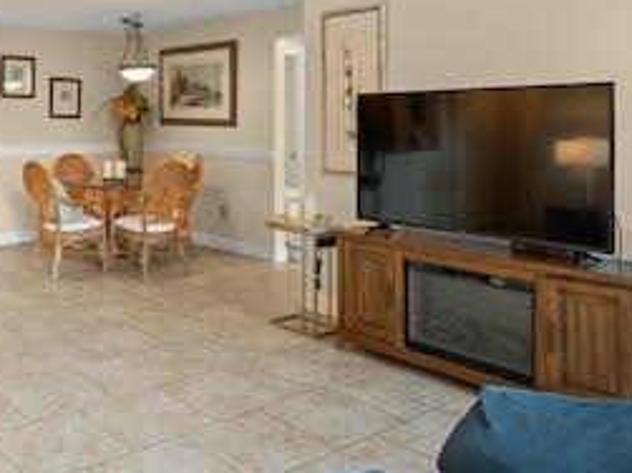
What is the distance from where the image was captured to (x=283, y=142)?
6478mm

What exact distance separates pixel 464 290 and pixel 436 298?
156mm

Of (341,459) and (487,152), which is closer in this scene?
(341,459)

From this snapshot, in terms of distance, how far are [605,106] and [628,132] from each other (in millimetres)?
457

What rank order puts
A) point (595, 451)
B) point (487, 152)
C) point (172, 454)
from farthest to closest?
point (487, 152), point (172, 454), point (595, 451)

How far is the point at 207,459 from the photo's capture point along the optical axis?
2.73 metres

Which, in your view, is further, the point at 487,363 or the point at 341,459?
the point at 487,363

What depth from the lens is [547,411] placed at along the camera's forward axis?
1.89 meters

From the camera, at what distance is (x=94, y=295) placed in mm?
4982

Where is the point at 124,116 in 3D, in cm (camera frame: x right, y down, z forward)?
(-208, -130, 706)

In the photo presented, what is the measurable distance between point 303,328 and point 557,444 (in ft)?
9.06

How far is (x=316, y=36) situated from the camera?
4.62 meters

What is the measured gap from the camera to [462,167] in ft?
12.0

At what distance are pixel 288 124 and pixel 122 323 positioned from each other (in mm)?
3082

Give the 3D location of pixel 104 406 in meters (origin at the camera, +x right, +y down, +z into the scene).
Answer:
(-0.99, 0.79, 3.09)

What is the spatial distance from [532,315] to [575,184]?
613 millimetres

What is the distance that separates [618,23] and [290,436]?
7.94ft

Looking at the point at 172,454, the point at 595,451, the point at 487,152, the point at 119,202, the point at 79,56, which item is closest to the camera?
the point at 595,451

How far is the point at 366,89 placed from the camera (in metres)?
4.41

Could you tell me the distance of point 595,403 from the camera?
1.88 metres

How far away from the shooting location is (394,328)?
3901mm

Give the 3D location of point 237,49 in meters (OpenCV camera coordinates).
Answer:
(-0.78, -1.85, 6.57)

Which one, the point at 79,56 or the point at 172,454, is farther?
the point at 79,56
